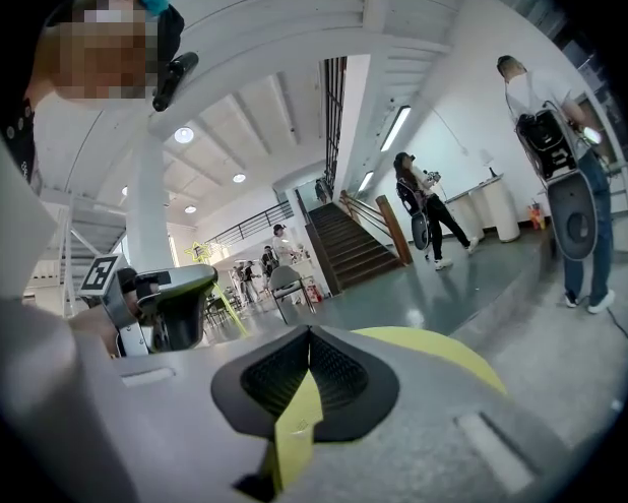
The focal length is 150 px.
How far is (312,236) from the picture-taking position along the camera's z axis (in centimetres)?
257.2

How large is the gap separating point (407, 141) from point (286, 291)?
3.664m

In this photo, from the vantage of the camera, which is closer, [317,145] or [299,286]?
[299,286]

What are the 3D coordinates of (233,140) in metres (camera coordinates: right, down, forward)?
(-3.175, -4.380, 4.884)

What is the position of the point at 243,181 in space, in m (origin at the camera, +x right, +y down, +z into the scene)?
(-3.449, -3.438, 6.768)

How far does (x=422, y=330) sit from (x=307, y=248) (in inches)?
92.13

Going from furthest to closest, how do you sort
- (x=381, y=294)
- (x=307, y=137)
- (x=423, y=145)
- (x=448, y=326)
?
(x=307, y=137)
(x=423, y=145)
(x=381, y=294)
(x=448, y=326)

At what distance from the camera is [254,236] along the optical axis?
667.4cm

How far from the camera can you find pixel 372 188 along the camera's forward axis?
4945 mm

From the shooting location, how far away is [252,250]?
22.435 feet

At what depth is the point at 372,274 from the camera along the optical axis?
8.621 ft

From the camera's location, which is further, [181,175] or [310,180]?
[310,180]

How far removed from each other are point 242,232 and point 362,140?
6184 millimetres

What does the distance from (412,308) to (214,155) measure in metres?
7.527

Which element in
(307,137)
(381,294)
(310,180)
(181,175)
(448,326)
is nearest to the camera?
(448,326)

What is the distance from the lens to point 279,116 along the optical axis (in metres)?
4.648

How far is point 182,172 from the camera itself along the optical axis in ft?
15.494

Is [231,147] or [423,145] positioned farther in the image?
[231,147]

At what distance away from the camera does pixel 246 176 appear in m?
6.729

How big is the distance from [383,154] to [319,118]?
3.798m

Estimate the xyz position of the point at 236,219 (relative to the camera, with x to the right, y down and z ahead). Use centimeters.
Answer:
(-378.1, -153.6, 695.0)

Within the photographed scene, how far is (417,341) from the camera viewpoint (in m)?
0.309

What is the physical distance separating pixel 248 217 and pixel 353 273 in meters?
5.994
